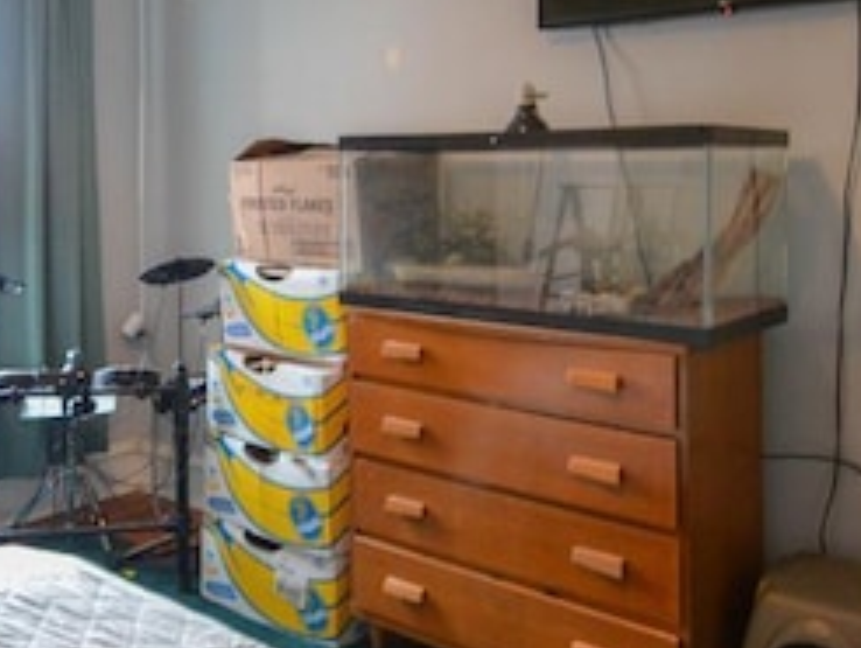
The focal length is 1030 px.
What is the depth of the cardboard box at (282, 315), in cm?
288.7
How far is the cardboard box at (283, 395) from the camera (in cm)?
286.5
